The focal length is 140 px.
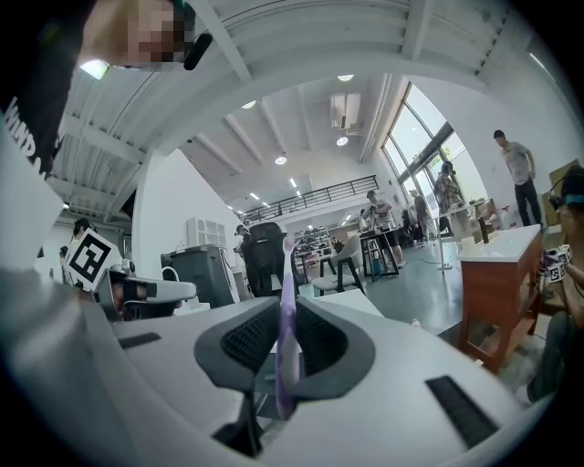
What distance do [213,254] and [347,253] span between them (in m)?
1.452

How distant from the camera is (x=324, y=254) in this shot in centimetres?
582.3

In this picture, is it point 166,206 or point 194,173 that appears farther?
point 194,173

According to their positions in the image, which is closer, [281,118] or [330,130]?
[281,118]

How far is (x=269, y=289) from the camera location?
4.128 feet

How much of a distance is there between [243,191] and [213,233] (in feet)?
14.076

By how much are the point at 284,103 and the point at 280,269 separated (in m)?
5.309

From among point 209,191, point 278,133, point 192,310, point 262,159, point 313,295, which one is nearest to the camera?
point 313,295

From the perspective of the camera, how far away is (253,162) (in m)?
6.102

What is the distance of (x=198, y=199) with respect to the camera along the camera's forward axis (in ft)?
9.399

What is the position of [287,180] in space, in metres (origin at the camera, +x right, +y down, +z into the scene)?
(-0.202, -2.437, 6.366)

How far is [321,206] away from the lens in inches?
229.18

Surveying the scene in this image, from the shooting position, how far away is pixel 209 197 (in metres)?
3.266

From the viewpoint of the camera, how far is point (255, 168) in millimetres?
6234

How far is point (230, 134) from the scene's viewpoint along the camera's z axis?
4.437 meters

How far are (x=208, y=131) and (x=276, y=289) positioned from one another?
19.092 ft

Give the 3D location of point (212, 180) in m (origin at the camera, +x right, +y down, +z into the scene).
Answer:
(-3.949, -2.505, 6.005)

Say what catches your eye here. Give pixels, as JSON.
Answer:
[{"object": "purple toothbrush", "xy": [286, 302]}]
